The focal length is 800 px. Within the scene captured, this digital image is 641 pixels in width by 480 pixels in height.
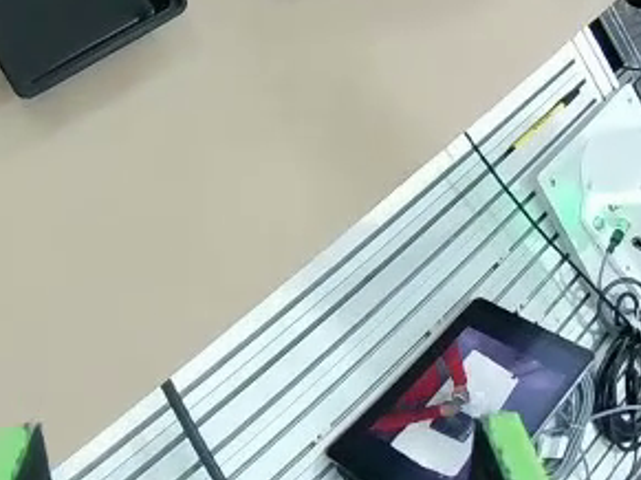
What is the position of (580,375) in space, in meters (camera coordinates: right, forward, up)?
(0.256, 0.746, -0.135)

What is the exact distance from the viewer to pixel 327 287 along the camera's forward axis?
75.0 centimetres

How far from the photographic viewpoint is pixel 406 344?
79.6 centimetres

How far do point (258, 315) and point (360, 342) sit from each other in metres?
0.12

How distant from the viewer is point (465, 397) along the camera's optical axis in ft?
2.46

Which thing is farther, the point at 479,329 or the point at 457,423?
the point at 479,329

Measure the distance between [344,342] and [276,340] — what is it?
75 mm

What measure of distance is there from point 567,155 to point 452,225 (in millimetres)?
205

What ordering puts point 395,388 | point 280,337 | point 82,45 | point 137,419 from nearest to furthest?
point 82,45, point 137,419, point 280,337, point 395,388

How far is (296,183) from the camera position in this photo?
59.1 cm

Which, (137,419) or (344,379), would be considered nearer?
(137,419)

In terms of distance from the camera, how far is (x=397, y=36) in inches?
25.87

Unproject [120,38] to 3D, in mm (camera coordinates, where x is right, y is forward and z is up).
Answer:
(-132, 501, 133)

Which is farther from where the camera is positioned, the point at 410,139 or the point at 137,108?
the point at 410,139

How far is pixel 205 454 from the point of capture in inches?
24.87

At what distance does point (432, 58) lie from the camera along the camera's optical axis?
26.55 inches

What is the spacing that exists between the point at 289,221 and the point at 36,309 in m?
0.20

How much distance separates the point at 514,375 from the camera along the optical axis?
2.485ft

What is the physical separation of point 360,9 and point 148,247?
0.893 feet

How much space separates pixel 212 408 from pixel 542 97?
0.54 meters

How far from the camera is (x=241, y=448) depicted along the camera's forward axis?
0.70 m

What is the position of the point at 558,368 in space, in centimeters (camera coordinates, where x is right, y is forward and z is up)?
(23.5, 75.2, -12.8)

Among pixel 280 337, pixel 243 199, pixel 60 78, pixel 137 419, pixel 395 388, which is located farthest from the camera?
pixel 395 388
